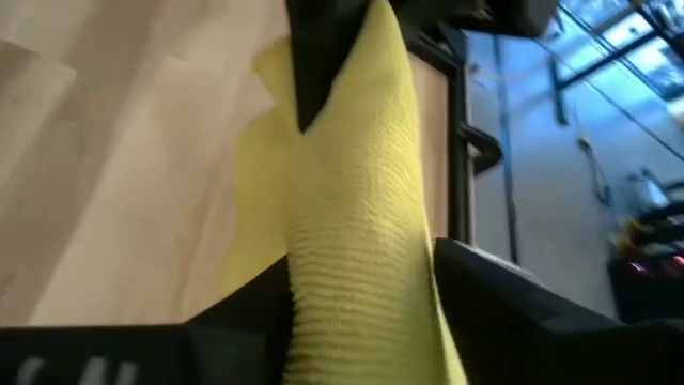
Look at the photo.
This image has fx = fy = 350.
- Depth estimate for the cloth seen at 353,246, please. In mm, please.
= 84
- Depth reading at the surface at 391,255 in mm?
= 85
- Which is further into the scene, the surface at 347,366 or the surface at 94,124?
= surface at 94,124
- Which is the closer of the two, the surface at 33,119 or the surface at 568,51?
= surface at 33,119
- How much farther into the scene does the surface at 533,213 lie than the surface at 51,308 in mm?
= 1904
- Give the 3D distance separating the cloth seen at 353,246 and the surface at 347,366. In mm, please.
= 26
